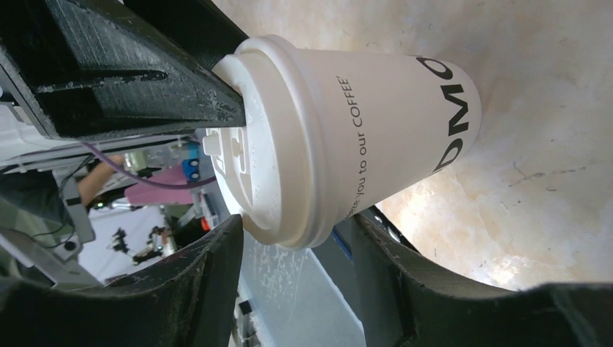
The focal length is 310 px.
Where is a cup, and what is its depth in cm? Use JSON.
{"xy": [364, 118], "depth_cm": 10.9}
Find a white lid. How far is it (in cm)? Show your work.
Location: (258, 152)
Opposite edges: (228, 56), (285, 246)
Size in pixels = √((285 − 228)² + (246 − 56)²) = 198 px
True size ≈ 7.6 cm
Distance from the camera = focal length × true size ÷ size in pixels = 310 × 7.6 ÷ 198 = 11.9 cm
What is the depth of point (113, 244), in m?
3.09
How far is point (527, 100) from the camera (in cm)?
14.0
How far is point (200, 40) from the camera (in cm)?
16.2
